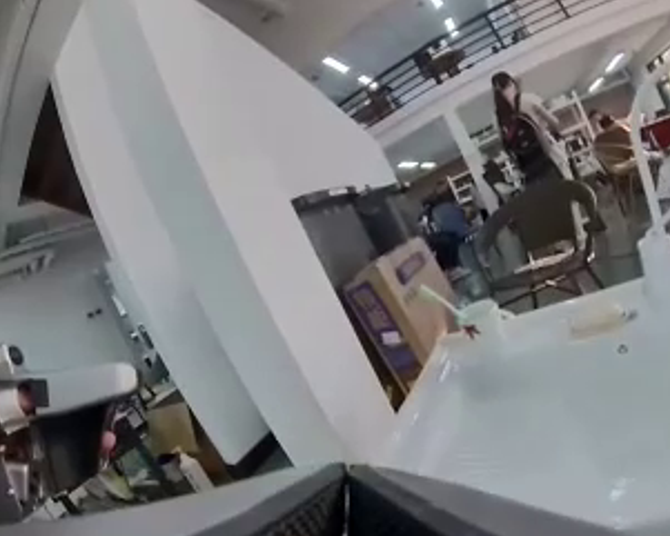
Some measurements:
camera depth of pixel column 388, row 58:
589 centimetres
pixel column 426, row 401 vs pixel column 212, row 361 nearer:
pixel column 426, row 401
pixel column 81, row 147 depth value:
138 centimetres
est. distance pixel column 212, row 361 to pixel column 81, row 147:
122 centimetres
pixel column 617, row 61 vs pixel column 176, row 216 farther:
pixel column 617, row 61
line length pixel column 388, row 58 to pixel column 176, row 216:
659 centimetres
